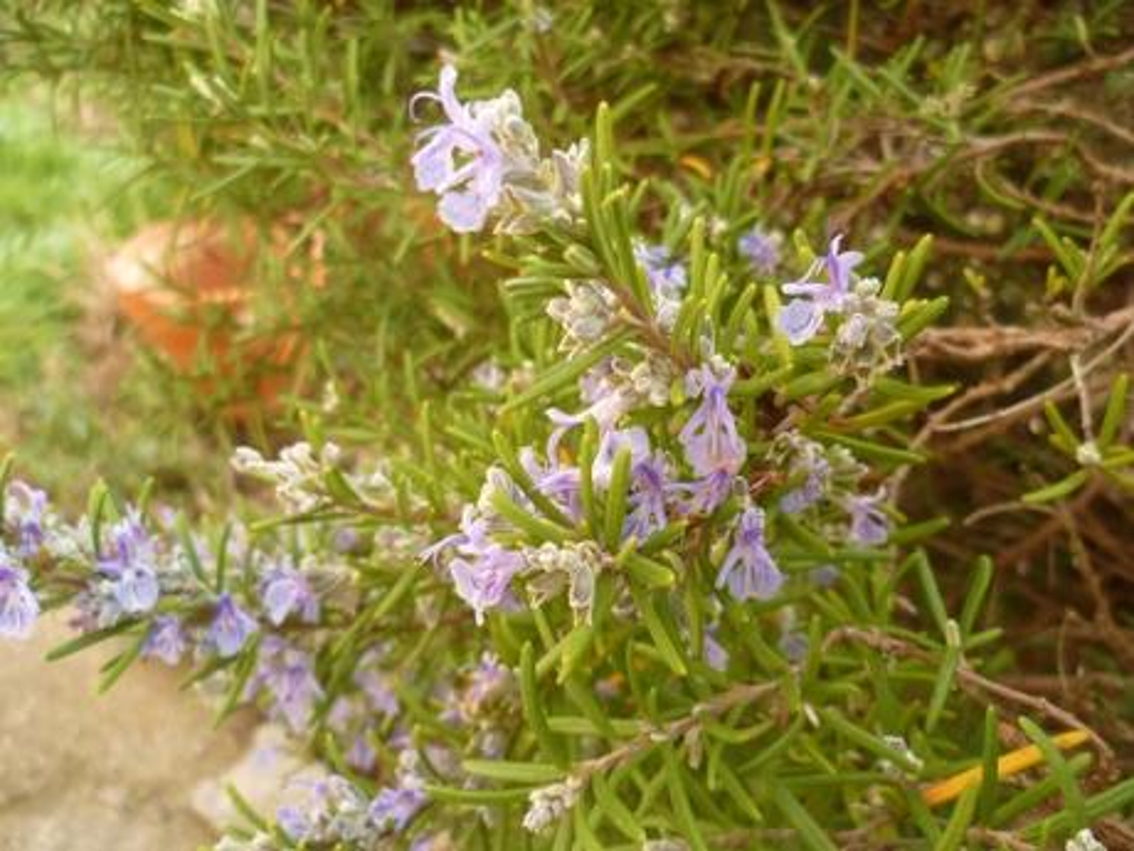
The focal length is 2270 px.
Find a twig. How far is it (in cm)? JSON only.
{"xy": [970, 682], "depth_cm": 34.6}
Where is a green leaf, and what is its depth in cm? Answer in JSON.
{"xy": [565, 373], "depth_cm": 29.3}
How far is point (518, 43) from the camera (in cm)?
42.3
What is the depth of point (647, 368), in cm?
29.0
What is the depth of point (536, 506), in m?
0.292
